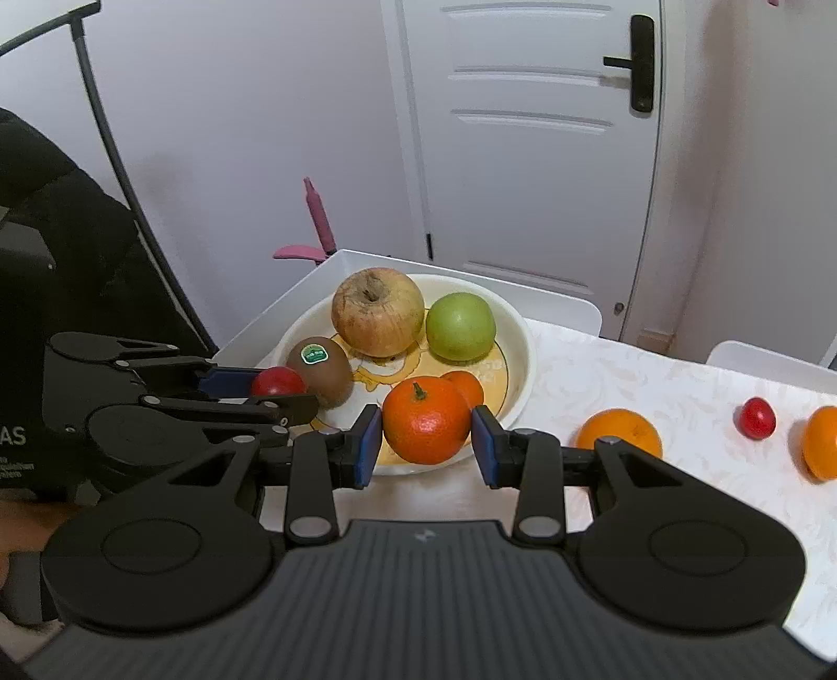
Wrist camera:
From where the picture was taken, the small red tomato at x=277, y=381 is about 209 millimeters away.
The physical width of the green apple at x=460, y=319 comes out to 51 millimeters.
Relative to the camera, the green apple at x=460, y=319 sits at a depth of 282 millimeters.
